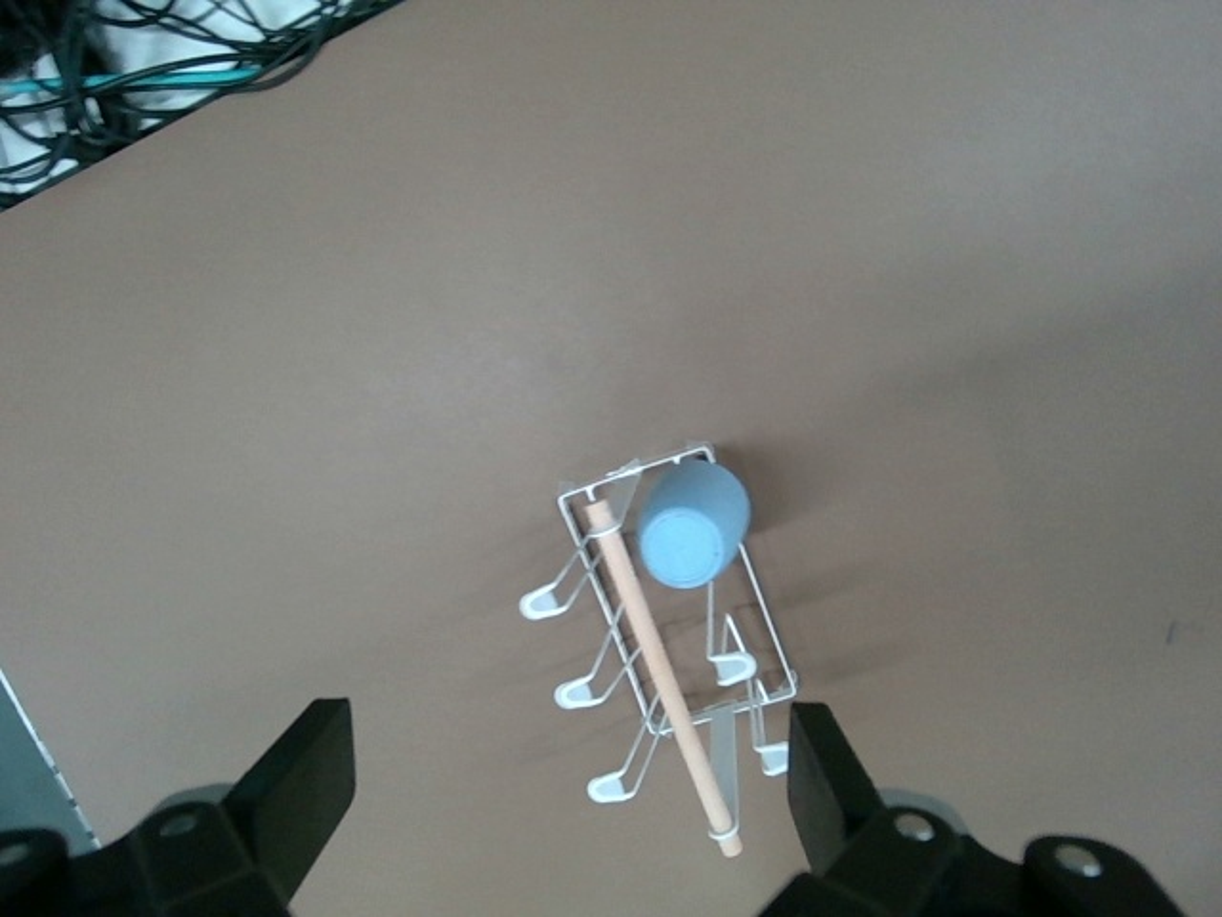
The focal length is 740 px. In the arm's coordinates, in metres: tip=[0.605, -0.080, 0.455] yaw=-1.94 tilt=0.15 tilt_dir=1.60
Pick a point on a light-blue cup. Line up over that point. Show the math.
Light-blue cup: pixel (697, 507)
Where the gripper would land: (672, 486)
Error right in the picture ~ 0.018 m
Error up in the picture ~ -0.008 m
Picture right, in the arm's axes = (cos(yaw), sin(yaw)) = (cos(-1.94), sin(-1.94)) = (-0.361, -0.933)
Picture up, in the arm's axes = (-sin(yaw), cos(yaw)) = (0.933, -0.361)
Move = error right * picture right + error up * picture up = 0.018 * (-0.361, -0.933) + (-0.008) * (0.933, -0.361) = (-0.014, -0.014) m
Target = tip + move = (0.605, -0.080) + (-0.014, -0.014) = (0.591, -0.094) m
Distance to move = sqrt((-0.014)**2 + (-0.014)**2) = 0.01980 m
Already lined up (within 0.02 m)? 0.01980 < 0.02, so yes
